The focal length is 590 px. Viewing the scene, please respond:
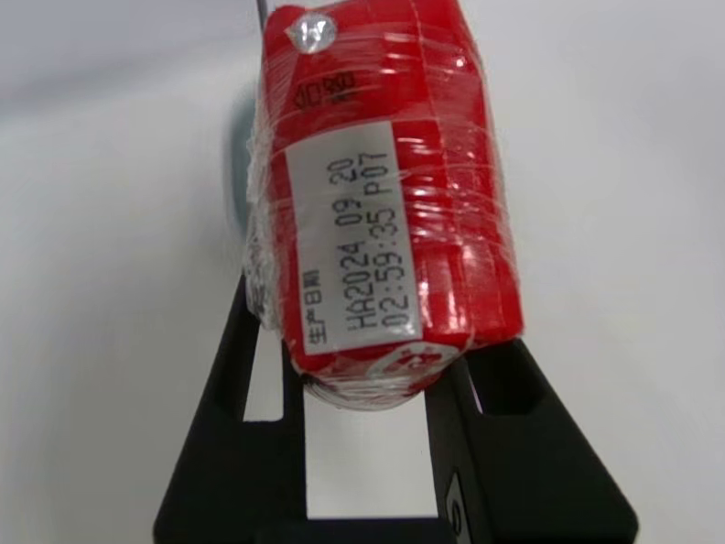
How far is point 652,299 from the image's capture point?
305 mm

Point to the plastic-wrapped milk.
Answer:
[383,188]

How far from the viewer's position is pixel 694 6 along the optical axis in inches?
17.04

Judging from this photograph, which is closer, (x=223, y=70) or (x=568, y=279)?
(x=568, y=279)

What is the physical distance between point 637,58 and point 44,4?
0.373 m

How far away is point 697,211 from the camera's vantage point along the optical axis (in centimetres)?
33.4

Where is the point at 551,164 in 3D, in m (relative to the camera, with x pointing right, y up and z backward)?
(0.109, 0.063, -0.352)

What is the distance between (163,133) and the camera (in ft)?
1.195

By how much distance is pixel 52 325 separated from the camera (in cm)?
29.1

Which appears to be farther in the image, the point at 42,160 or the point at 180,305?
the point at 42,160

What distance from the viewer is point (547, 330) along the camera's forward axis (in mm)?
294

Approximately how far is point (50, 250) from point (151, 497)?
153 millimetres

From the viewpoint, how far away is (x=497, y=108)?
0.376 metres

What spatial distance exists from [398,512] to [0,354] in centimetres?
20.7

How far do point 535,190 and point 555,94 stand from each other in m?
0.084

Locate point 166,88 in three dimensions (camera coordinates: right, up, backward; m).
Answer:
(-0.132, 0.123, -0.383)

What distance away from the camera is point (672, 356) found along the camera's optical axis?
0.288m
